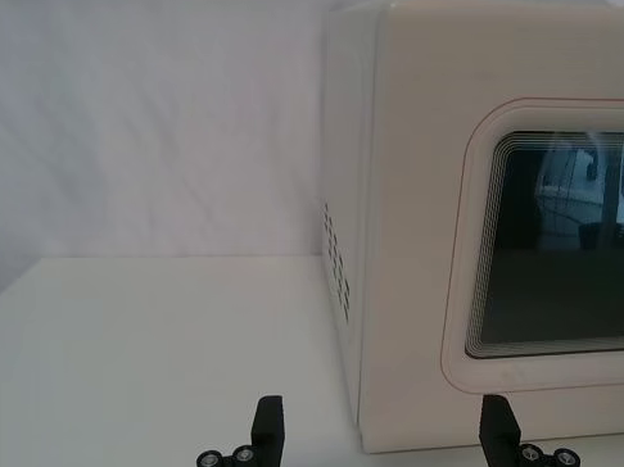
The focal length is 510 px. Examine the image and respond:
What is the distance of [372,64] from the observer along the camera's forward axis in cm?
22.2

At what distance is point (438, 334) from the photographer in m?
0.260

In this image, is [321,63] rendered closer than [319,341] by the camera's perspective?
No

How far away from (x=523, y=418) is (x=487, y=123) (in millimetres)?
178

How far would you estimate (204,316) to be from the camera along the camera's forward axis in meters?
0.460

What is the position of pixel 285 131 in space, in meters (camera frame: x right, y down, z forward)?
(-0.027, -0.105, 0.531)

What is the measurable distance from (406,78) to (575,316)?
0.165 metres

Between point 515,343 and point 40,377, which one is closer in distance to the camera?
point 515,343

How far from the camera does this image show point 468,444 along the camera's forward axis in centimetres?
29.5

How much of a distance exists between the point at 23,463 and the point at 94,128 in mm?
327

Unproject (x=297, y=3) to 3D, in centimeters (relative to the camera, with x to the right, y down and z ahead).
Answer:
(-1.4, -21.7, 48.2)

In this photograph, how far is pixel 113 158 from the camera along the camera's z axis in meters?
0.537

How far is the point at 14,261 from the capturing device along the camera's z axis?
57.5 cm

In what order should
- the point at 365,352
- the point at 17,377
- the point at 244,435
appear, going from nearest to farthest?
1. the point at 365,352
2. the point at 244,435
3. the point at 17,377

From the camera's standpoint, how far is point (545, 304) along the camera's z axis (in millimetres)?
265

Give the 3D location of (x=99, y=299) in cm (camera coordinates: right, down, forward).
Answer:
(-19.5, 6.1, 48.4)

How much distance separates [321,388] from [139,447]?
0.125m

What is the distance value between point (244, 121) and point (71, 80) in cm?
16.6

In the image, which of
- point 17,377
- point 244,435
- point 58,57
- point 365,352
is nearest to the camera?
point 365,352

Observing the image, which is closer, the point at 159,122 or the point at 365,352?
the point at 365,352

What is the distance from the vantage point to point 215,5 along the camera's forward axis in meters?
0.481

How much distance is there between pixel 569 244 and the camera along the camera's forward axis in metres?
0.253
